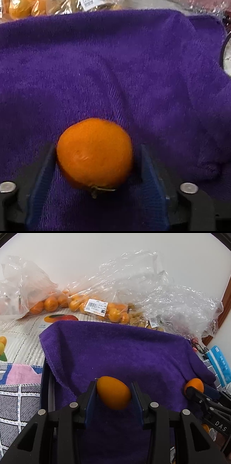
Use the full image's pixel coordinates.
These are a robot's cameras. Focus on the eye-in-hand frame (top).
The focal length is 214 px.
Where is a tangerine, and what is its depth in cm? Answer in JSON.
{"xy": [96, 156], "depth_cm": 9.7}
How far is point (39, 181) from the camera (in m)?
0.078
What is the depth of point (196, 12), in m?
0.219
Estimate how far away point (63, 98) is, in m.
0.174
